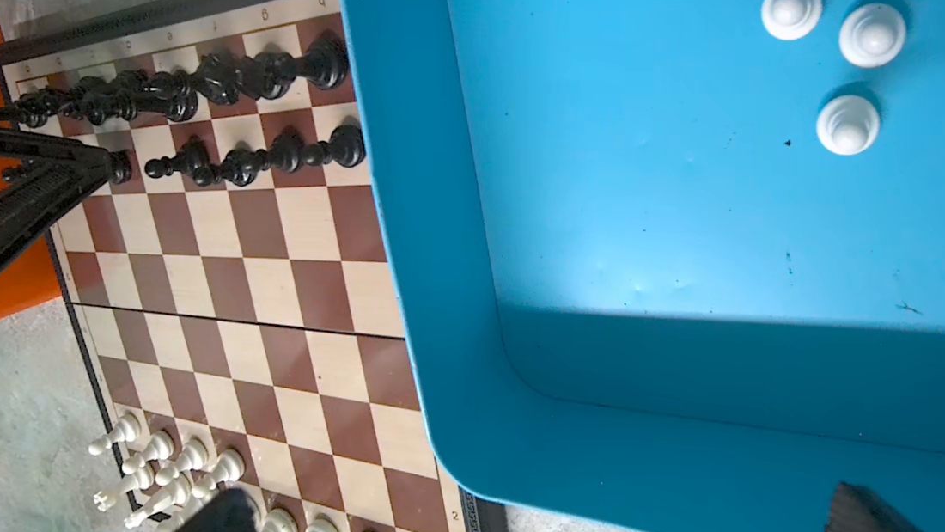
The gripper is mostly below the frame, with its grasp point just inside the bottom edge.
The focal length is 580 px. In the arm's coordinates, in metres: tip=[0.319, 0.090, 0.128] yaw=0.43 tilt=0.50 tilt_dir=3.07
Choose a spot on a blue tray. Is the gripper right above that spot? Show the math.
Blue tray: pixel (405, 180)
Spot straight below the gripper: (680, 268)
Offset right in the image ≈ -0.080 m
Offset up in the image ≈ 0.030 m
Image right, in the arm's axes = (cos(yaw), sin(yaw)) = (cos(0.43), sin(0.43)) = (0.909, 0.417)
Image up, in the arm's axes = (-sin(yaw), cos(yaw)) = (-0.417, 0.909)
Move = offset right × image right + offset up × image up = -0.080 × (0.909, 0.417) + 0.030 × (-0.417, 0.909) = (-0.085, -0.006) m
New position = tip + move = (0.319, 0.090) + (-0.085, -0.006) = (0.234, 0.084) m
Distance to move = √((-0.085)² + (-0.006)²) = 0.085 m
Lined up (within 0.02 m)? 0.085 ≥ 0.02, so no
